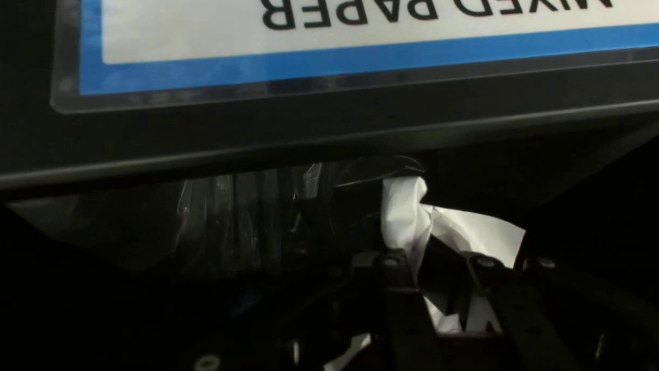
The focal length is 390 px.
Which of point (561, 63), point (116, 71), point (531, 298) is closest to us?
point (531, 298)

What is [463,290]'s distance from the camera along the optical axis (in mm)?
122

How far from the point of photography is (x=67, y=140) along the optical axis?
0.380 ft

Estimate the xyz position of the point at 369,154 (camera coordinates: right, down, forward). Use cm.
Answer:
(1.5, -1.1, 14.1)

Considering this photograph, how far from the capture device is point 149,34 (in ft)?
0.427

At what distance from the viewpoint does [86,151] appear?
0.380ft

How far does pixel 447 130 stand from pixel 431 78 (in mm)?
20

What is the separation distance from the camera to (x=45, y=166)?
11.3cm

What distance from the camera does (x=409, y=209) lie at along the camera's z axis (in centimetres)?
15.7

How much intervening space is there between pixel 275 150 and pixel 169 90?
0.038 m

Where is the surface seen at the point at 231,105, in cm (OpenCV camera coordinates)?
(-3.2, -2.6, 12.7)

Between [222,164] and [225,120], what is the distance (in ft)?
0.047

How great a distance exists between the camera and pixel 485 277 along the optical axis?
0.116 metres

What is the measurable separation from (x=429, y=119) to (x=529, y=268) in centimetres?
5.8

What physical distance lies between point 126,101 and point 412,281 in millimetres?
102

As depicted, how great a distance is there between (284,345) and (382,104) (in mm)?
83

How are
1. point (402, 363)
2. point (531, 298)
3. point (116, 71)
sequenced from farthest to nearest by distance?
point (116, 71), point (531, 298), point (402, 363)

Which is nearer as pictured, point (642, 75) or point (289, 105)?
point (289, 105)

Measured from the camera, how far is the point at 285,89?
0.131m

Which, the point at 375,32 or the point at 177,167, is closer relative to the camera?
the point at 177,167

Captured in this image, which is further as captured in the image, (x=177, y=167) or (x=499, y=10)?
(x=499, y=10)

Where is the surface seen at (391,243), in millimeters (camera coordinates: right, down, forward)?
(24, 22, 152)

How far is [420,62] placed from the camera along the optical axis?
5.61 inches
